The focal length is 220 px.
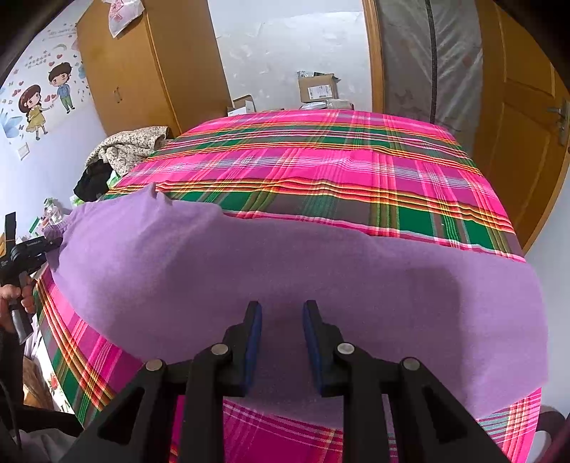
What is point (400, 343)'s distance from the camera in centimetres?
10.6

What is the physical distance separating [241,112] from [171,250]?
4.502 feet

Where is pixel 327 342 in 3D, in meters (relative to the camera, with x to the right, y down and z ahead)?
(0.019, 0.039, 0.085)

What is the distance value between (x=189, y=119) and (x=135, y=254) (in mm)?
1150

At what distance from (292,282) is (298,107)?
4.519 ft

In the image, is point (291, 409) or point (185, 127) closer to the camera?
point (291, 409)

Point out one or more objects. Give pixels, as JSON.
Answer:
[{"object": "door", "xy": [524, 107]}, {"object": "wooden wardrobe", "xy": [143, 71]}]

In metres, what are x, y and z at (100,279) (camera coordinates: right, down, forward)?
(-0.192, 0.031, 0.170)

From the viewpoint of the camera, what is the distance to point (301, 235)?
17.0cm

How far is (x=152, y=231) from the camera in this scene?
0.670ft

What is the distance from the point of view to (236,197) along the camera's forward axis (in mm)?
254

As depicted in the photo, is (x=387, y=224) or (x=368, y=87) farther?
(x=368, y=87)

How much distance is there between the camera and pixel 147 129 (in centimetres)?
80.4

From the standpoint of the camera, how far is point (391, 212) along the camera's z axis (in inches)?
7.74

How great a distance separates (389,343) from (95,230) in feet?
1.259

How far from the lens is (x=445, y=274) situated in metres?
0.129

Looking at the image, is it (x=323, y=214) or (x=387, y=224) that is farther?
(x=323, y=214)

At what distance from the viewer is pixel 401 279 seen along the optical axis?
0.134 m
